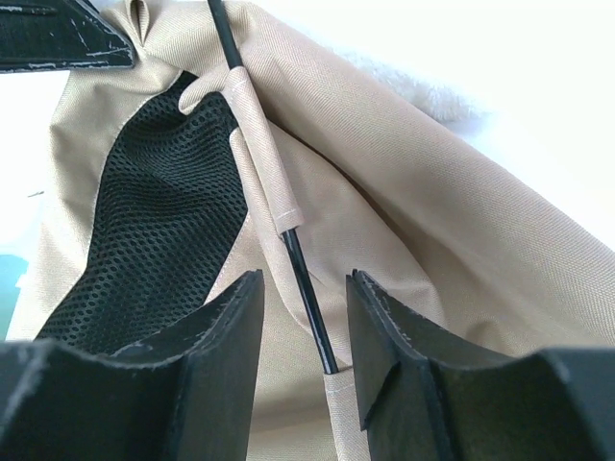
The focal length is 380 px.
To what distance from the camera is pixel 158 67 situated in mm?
181

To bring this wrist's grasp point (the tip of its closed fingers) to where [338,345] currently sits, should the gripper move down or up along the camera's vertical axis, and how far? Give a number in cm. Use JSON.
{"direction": "down", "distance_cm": 3.3}

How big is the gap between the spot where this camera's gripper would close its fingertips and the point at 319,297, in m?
0.033

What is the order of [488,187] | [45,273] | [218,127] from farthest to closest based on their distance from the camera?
1. [45,273]
2. [218,127]
3. [488,187]

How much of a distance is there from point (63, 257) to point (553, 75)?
0.316 m

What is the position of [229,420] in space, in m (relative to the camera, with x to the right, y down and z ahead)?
(-0.020, 0.047, 0.094)

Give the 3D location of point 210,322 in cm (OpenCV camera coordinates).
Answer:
(-2.4, 2.1, 9.1)

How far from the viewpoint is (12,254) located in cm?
29.4

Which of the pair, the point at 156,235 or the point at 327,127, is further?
the point at 156,235

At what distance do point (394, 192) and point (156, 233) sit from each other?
0.134m

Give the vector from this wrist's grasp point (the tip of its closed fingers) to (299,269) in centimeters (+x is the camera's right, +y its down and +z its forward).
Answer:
(-0.3, -0.2, 1.9)

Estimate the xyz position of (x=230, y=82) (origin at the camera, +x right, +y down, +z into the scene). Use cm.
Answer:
(-3.5, -6.8, 16.6)

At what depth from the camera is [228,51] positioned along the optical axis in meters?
0.166

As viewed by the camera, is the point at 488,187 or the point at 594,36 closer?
the point at 488,187

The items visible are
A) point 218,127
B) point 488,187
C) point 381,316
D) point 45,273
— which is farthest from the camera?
point 45,273

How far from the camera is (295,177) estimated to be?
18.1 cm

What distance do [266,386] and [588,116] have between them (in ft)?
0.817

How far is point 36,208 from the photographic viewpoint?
0.284 metres

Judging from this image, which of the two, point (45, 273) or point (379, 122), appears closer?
point (379, 122)

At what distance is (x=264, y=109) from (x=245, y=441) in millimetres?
142

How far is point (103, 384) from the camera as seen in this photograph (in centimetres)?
4.3

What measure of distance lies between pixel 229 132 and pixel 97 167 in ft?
0.304

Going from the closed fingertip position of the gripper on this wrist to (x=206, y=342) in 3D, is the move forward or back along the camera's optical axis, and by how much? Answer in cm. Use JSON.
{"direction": "back", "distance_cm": 7.1}

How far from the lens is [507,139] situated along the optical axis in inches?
8.96

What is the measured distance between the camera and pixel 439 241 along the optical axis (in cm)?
18.5

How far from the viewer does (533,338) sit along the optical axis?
195 millimetres

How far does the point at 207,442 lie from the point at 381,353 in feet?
0.143
